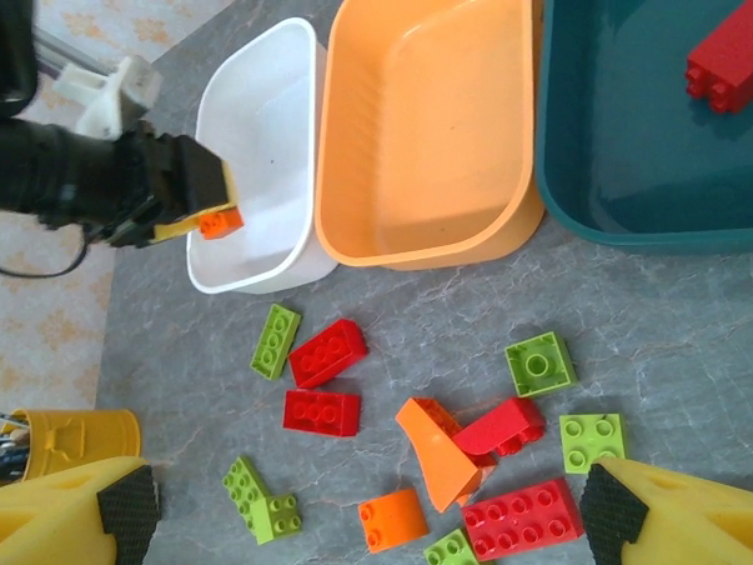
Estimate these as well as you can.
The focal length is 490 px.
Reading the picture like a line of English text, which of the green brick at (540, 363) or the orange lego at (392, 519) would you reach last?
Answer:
the green brick
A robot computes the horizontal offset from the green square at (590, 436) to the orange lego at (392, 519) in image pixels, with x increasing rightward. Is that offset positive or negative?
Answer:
negative
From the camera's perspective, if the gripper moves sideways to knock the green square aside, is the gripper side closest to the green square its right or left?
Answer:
right
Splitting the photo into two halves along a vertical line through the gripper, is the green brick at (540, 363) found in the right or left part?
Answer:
right
